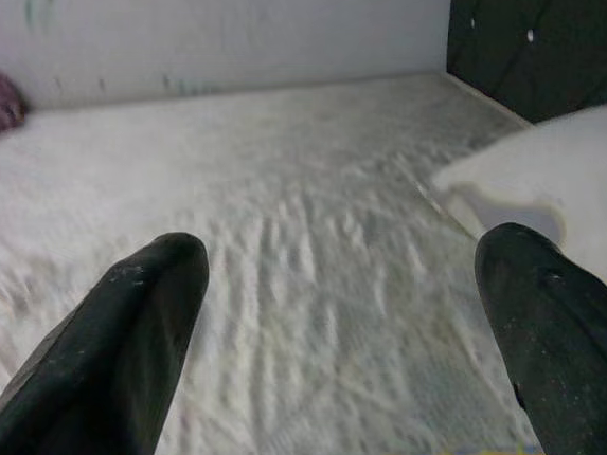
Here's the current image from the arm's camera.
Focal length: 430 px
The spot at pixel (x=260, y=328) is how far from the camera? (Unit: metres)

Approx. 0.459 metres.

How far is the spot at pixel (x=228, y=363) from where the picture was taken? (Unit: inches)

Approx. 16.7 inches.

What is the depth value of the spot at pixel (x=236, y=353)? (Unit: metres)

Approx. 0.433 metres.

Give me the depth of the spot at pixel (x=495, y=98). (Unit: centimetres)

Approx. 98.3 centimetres.

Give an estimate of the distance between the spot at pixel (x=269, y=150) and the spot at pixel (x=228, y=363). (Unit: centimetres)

Approx. 52.8 centimetres.

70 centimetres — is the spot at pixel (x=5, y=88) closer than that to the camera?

No.

